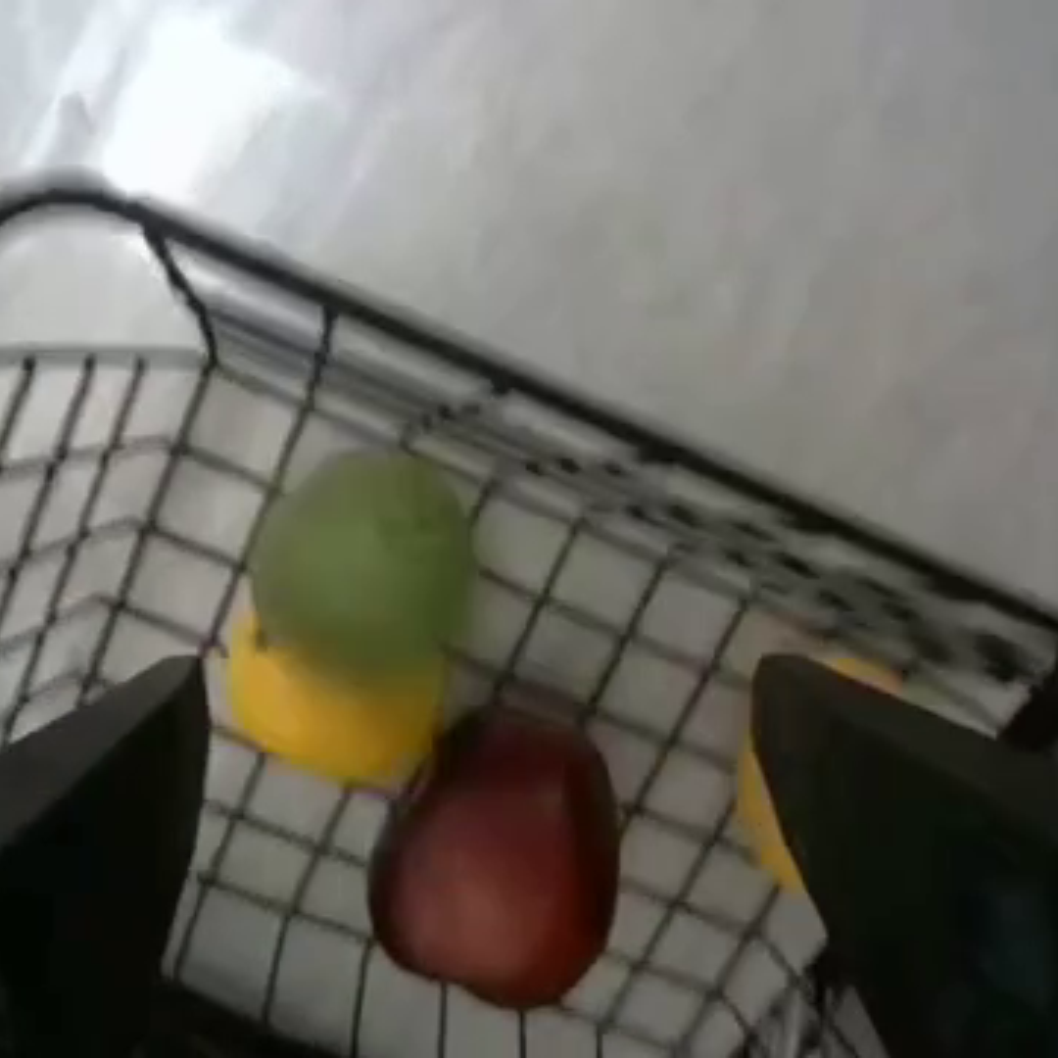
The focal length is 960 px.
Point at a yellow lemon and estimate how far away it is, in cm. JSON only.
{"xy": [342, 730], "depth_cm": 21.3}
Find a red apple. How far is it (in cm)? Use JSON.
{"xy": [498, 841], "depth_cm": 22.6}
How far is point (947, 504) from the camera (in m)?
0.280
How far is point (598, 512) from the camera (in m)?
0.277
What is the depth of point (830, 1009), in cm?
30.8
